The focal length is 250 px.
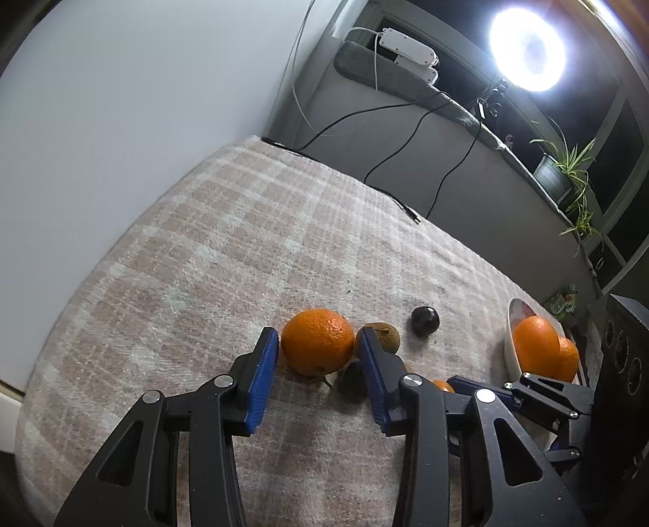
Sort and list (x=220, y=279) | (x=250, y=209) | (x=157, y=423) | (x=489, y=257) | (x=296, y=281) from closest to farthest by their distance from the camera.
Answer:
1. (x=157, y=423)
2. (x=220, y=279)
3. (x=296, y=281)
4. (x=250, y=209)
5. (x=489, y=257)

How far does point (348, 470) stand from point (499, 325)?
26.6cm

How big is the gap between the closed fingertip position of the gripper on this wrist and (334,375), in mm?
26

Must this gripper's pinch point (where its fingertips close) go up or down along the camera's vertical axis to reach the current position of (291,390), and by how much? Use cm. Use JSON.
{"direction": "down", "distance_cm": 2.7}

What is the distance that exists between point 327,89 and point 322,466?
58.1cm

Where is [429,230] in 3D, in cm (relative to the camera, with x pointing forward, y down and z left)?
(31.6, -5.5, -14.9)

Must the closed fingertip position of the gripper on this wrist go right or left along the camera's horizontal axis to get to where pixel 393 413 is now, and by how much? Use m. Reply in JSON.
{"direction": "right", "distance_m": 0.024}

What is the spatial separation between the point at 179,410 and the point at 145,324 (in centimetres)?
6.3

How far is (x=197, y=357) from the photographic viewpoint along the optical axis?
108 millimetres

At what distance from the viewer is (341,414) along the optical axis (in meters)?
0.12

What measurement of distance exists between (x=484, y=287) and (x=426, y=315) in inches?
7.23

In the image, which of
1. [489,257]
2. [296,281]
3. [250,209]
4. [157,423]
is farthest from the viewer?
[489,257]

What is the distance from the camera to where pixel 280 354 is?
0.13 meters

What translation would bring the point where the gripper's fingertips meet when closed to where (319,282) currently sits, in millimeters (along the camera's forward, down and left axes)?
(44, -26, 0)

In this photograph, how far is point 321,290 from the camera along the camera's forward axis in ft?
0.56

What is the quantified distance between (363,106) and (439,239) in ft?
1.09

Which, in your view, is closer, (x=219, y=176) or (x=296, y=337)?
(x=296, y=337)

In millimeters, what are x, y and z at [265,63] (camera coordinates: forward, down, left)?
(226, -255, 68)

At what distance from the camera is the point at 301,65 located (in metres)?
0.36

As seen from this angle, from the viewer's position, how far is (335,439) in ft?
0.35

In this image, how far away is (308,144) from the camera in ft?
1.54

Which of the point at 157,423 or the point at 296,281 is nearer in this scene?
the point at 157,423

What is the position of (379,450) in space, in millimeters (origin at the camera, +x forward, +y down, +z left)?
(111, 102, -33)

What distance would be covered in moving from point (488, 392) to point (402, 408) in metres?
0.03

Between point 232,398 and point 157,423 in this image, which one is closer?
point 157,423

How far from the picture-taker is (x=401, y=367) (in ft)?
0.28

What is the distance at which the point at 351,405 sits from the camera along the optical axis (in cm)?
12.4
